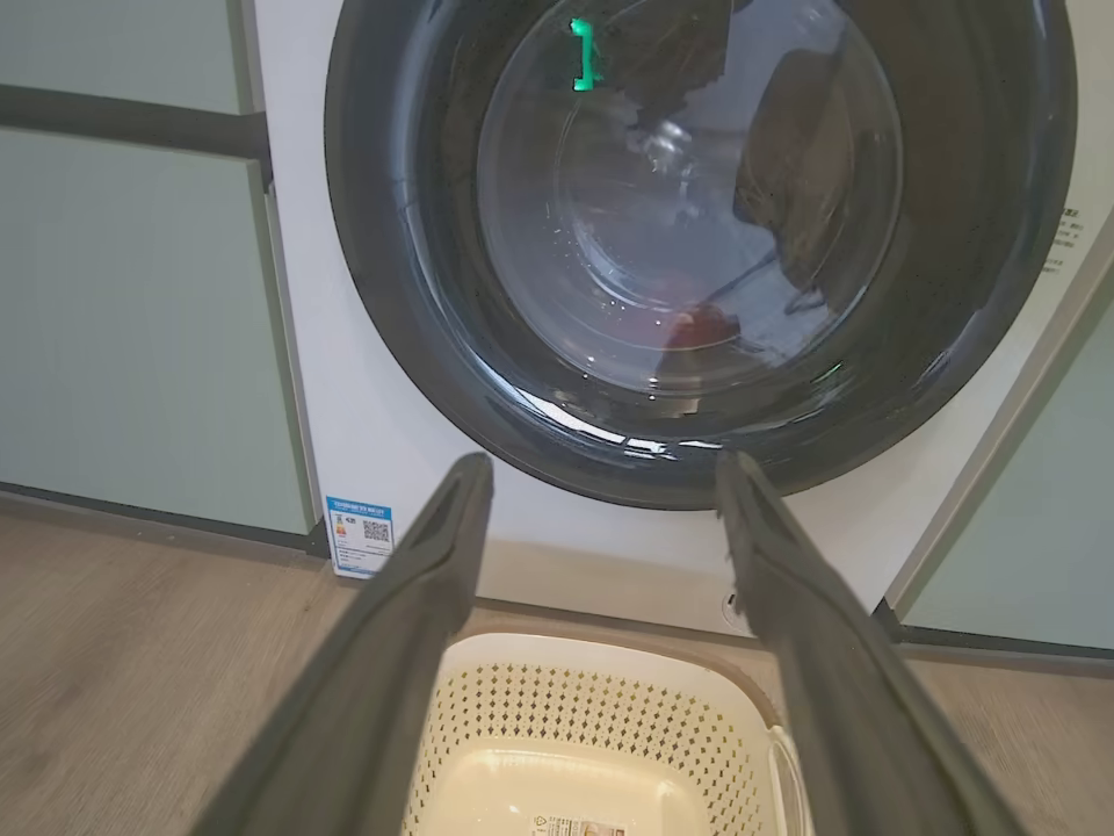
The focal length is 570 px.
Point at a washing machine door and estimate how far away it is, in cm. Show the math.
Pixel: (392, 231)
Edges: (344, 255), (1044, 255)
Span in pixels = 1044 − 344 = 700 px
True span ≈ 48.5 cm
Depth = focal length × true span ÷ span in pixels = 570 × 48.5 ÷ 700 = 39.5 cm
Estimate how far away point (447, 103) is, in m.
0.377
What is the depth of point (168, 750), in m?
0.496
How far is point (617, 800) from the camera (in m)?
0.507
